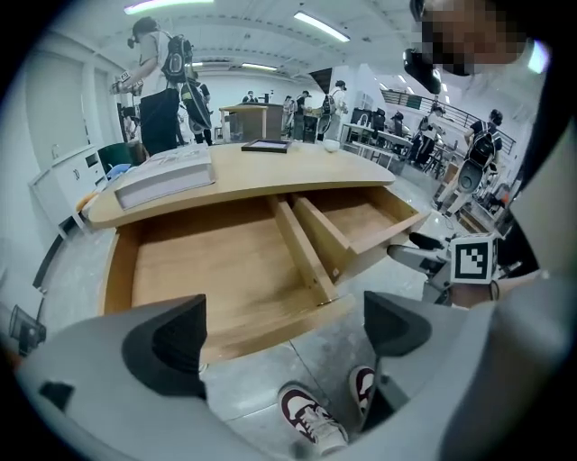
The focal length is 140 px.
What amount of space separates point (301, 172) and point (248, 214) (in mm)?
154

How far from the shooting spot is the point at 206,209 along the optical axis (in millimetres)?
310

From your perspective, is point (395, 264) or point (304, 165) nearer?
point (304, 165)

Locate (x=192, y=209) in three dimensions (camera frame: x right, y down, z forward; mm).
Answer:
(-241, -50, 303)

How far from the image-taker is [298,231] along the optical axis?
0.22 meters

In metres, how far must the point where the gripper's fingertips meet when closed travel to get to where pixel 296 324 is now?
0.04

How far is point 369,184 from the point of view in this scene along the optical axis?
30.2 centimetres

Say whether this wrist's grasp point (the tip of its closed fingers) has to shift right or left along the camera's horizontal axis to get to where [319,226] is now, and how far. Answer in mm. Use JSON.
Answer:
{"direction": "right", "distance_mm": 43}

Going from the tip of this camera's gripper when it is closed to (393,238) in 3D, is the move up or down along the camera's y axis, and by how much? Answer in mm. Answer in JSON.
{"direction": "up", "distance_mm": 39}

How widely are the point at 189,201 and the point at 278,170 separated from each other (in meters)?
0.18

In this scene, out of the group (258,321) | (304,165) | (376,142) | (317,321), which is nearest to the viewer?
(317,321)

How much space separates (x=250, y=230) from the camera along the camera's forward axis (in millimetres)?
285

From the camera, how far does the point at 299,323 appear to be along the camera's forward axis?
123 mm

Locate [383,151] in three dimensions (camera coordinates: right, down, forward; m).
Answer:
(1.194, -0.968, 1.360)

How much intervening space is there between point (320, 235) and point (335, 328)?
440mm

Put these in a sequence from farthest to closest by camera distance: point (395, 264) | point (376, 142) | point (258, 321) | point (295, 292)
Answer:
point (376, 142) → point (395, 264) → point (295, 292) → point (258, 321)

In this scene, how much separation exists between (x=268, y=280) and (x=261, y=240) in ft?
0.27

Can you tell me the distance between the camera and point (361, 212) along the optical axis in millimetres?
381

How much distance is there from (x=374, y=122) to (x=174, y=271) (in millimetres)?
4346

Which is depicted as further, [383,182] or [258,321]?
[383,182]

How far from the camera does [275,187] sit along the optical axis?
217 millimetres

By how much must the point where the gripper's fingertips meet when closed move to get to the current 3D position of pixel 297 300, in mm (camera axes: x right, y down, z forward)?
(9, 63, 97)

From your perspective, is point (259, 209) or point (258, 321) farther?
point (259, 209)

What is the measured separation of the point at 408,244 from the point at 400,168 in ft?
8.87

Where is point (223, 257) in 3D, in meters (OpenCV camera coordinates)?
(-0.119, 0.053, 0.235)

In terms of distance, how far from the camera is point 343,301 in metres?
0.14

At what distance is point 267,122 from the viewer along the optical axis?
4.165ft
